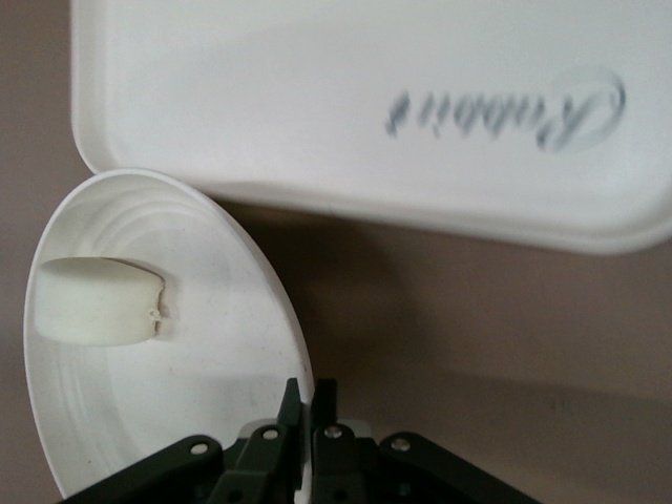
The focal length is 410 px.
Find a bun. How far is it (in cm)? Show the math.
Pixel: (101, 301)
Edge pixels: (99, 257), (99, 345)
Size in the image = 345 - 257 = 88 px
Actual size ≈ 4.0 cm
Depth = focal length * actual size / size in the image = 410 * 4.0 / 88 = 18.6 cm
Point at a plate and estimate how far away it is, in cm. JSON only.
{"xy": [198, 368], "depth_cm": 19.6}
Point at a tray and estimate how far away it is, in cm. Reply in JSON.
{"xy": [314, 116], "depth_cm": 19.0}
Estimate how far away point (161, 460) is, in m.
0.104
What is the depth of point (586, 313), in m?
0.158
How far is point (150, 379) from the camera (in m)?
0.209
